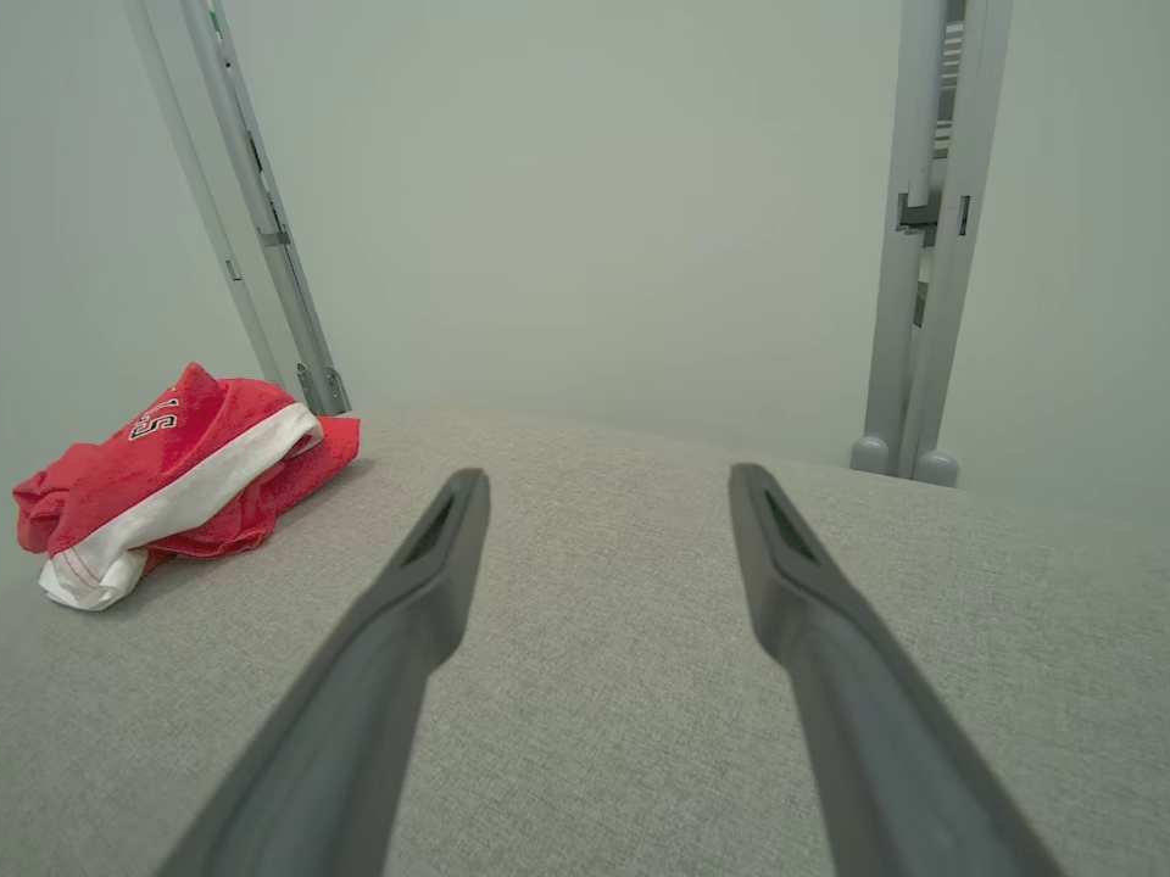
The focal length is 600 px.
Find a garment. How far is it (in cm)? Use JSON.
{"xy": [173, 475], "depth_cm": 36.1}
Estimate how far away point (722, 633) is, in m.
0.279
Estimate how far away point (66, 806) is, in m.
0.253
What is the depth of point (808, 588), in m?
0.083
